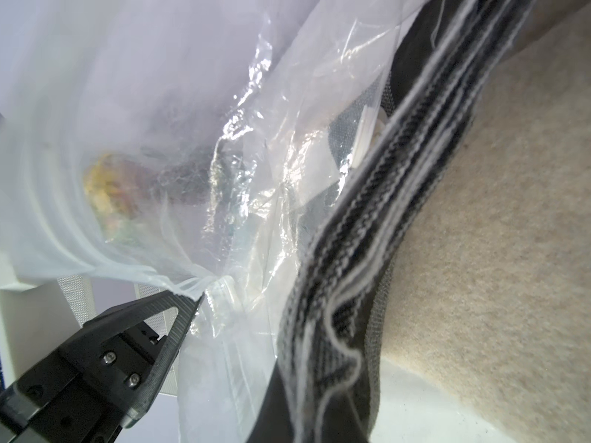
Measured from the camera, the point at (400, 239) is 8 centimetres away.
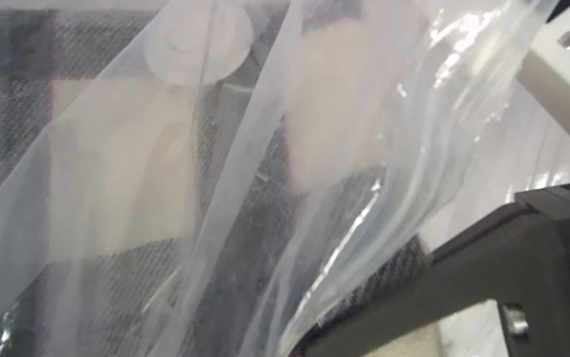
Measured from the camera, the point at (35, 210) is 22 centimetres away.
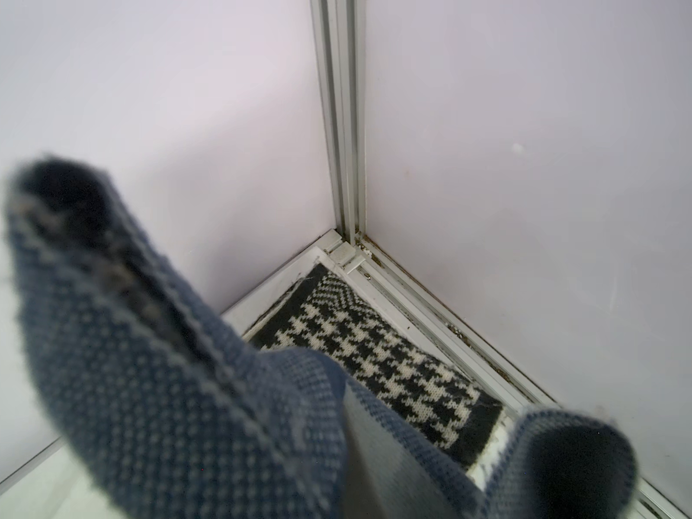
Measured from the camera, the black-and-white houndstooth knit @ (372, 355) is 30 centimetres away.
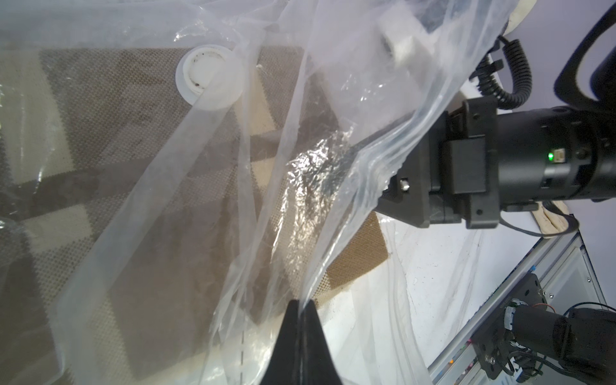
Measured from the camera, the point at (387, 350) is 29 centimetres away.
